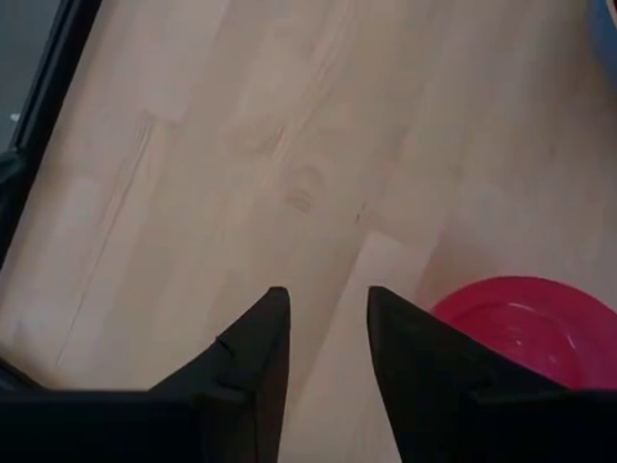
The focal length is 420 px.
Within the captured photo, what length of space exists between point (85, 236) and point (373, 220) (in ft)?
0.79

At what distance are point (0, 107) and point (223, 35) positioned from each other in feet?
4.75

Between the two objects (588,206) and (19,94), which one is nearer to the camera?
(588,206)

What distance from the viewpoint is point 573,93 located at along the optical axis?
258mm

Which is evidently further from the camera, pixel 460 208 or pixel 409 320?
pixel 460 208

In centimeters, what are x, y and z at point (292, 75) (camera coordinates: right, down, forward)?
(-1.2, -11.6, 30.9)

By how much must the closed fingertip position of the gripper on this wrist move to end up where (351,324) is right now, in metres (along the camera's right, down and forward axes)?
(0.022, 0.043, 0.172)

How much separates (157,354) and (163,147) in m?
0.17

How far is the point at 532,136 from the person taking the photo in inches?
10.30

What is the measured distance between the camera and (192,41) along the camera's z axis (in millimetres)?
336

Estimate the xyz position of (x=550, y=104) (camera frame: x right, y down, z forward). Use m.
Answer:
(0.150, -0.078, 0.261)

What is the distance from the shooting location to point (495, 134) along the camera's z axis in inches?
10.54

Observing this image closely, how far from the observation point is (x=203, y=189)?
32.0cm

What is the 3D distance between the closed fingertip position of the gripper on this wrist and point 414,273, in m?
0.17

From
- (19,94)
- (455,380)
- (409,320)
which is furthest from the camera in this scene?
(19,94)

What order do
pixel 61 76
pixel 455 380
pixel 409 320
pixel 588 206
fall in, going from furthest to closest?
pixel 61 76 → pixel 588 206 → pixel 409 320 → pixel 455 380

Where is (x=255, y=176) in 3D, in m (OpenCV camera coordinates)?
(-0.040, -0.041, 0.310)

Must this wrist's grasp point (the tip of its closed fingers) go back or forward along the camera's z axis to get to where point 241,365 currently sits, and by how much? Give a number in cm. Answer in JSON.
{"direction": "back", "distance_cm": 4.5}

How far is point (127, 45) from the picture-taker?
0.35 meters

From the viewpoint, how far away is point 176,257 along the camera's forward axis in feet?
1.06

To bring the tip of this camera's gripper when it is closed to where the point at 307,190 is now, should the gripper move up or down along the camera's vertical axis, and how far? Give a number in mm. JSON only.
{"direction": "up", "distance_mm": 49}

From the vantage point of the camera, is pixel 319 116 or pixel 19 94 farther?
pixel 19 94

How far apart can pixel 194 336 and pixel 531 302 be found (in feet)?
0.76

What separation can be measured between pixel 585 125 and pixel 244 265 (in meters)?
0.24

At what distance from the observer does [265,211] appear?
1.001ft

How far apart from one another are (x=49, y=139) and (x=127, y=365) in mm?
214

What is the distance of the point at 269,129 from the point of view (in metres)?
0.31
